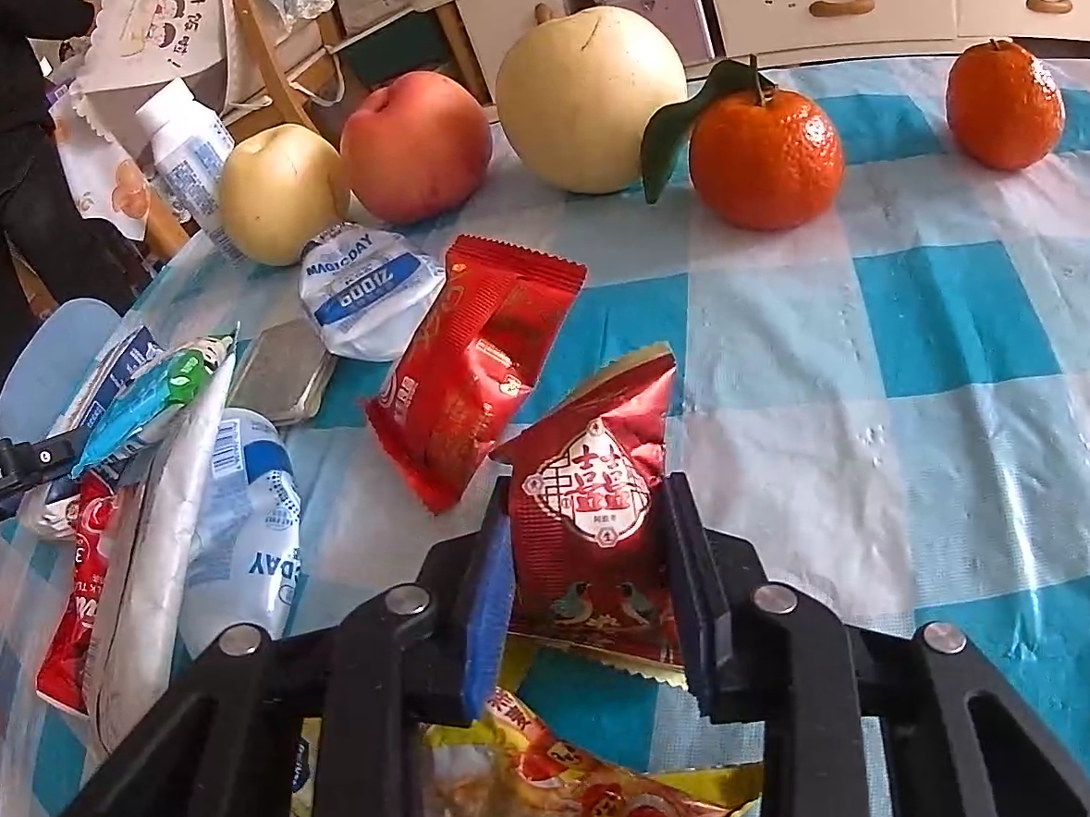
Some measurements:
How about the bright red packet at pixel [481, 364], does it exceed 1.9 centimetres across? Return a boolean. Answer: True
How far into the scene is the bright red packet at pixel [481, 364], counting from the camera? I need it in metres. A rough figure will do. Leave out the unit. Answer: 0.16
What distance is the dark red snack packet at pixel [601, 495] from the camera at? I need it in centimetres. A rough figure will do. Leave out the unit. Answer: 11
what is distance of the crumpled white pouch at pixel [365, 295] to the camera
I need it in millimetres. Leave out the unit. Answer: 203
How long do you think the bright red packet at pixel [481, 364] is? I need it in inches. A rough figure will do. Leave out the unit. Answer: 3
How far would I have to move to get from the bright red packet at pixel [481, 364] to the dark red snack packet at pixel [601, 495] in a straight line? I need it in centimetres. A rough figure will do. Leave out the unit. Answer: 6
